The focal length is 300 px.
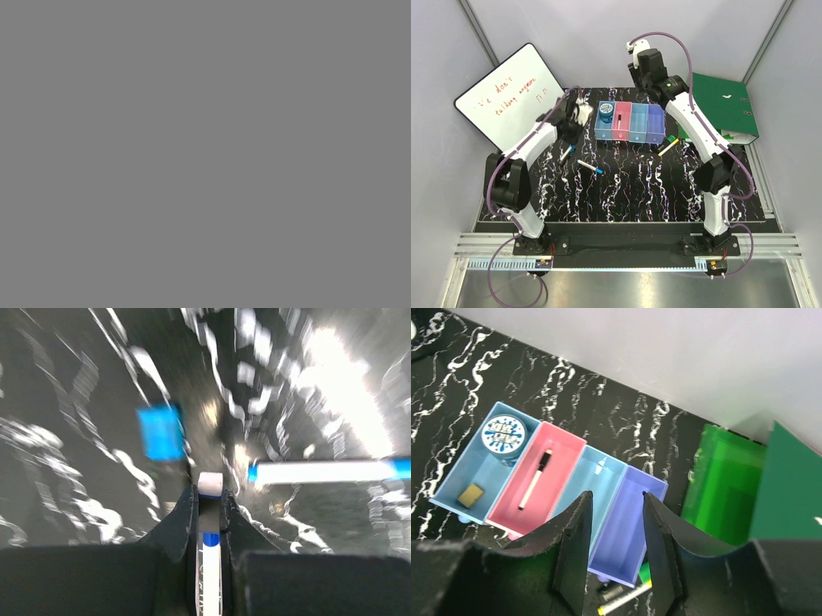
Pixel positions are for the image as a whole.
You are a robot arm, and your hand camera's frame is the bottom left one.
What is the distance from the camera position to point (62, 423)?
0.232 m

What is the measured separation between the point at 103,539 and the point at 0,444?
0.380ft

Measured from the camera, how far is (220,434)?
0.216 m

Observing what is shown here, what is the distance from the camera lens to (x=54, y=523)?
0.890 ft

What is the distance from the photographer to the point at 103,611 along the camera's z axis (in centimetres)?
3.1

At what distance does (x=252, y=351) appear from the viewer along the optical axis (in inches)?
7.55

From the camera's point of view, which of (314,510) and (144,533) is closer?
(314,510)

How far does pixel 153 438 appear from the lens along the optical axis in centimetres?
20.9

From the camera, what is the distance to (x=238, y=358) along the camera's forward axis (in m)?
0.195

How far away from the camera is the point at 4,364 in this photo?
0.221m

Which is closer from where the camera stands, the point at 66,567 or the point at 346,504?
the point at 66,567

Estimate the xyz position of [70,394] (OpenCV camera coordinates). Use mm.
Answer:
(-100, -50, 222)

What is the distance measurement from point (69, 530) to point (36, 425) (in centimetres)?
9.8

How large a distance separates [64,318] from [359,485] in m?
0.239

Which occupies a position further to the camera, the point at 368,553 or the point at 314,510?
the point at 314,510

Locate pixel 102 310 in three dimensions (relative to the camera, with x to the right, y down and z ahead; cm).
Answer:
(-6.8, -10.1, 19.6)

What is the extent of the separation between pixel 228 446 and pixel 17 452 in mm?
175
